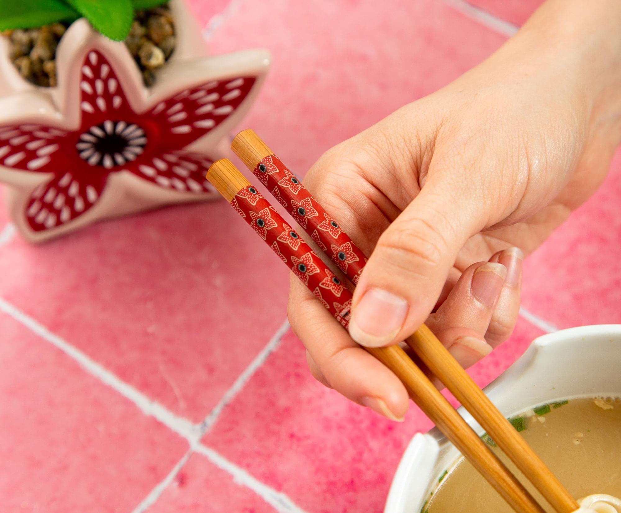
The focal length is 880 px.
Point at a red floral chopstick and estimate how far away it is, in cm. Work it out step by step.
Position in the image: (293, 252)
Endpoints: (239, 191), (348, 323)
Apparent size = √((348 - 239)² + (323 - 191)²) = 171 px
Actual size ≈ 5.5 cm
Distance = focal length · actual size / apparent size = 880 · 5.5 / 171 = 28.3 cm
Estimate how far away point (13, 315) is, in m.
0.386
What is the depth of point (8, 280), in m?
0.393
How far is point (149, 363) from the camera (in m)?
0.374
